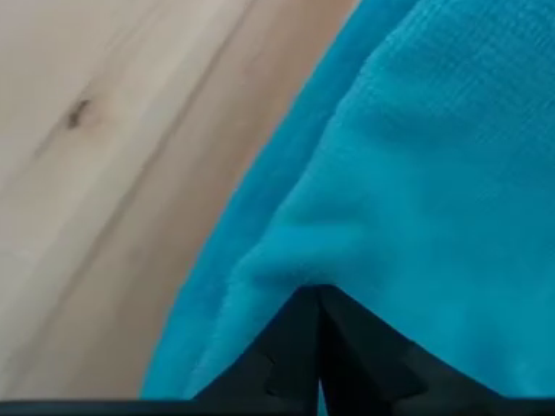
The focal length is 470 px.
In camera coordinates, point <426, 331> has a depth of 4.6 inches.
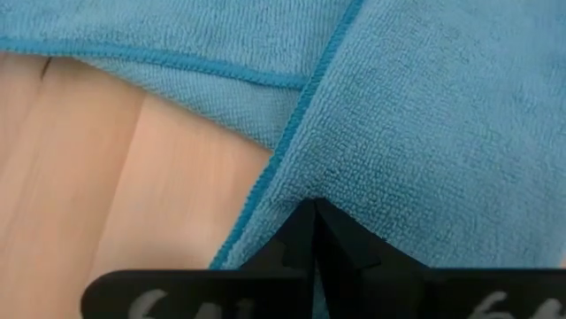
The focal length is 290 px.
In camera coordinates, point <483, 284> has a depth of 1.4 inches.
